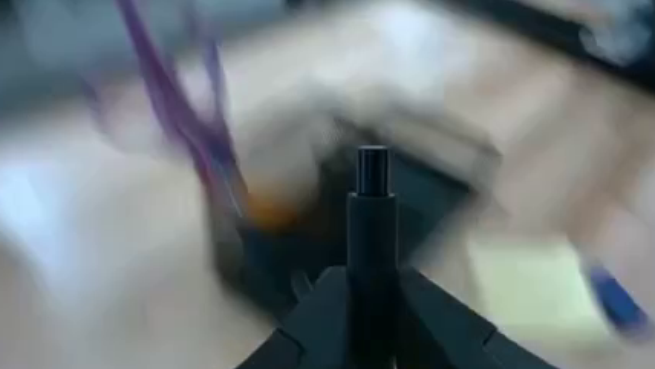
What's the camera's distance to the spot at (398, 291)? Tell me briefly.
=> Depth: 95 mm.
Estimate the depth separation of the spot at (316, 141) relative to the spot at (280, 333). Tell me briefly.
=> by 369 mm
Which object lies further away from the lens, the spot at (469, 288) or the spot at (49, 25)? Answer in a sentence.
=> I think the spot at (49, 25).
What is the true 3D distance from the spot at (398, 291) to the spot at (274, 63)? Tell me briefly.
=> Roughly 467 mm in a straight line.
Which is further off, the spot at (334, 256) or the spot at (274, 63)? Tell me briefly.
=> The spot at (274, 63).
How far apart are the spot at (49, 25) and the spot at (469, 288) in real space, point to point? Tell me briefly.
=> About 2374 mm.
Let me check the distance from the spot at (280, 333) to the spot at (334, 256). Answer in a sentence.
=> The distance is about 246 mm.
